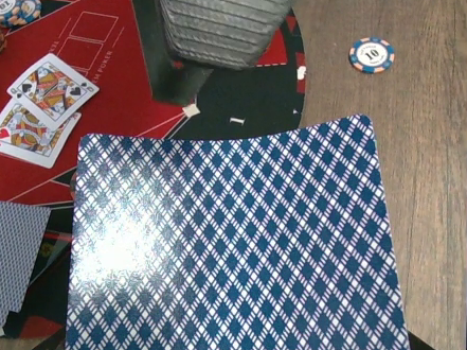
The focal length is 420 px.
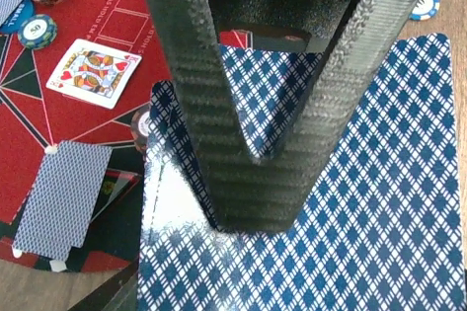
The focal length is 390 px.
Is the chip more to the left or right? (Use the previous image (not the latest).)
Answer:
right
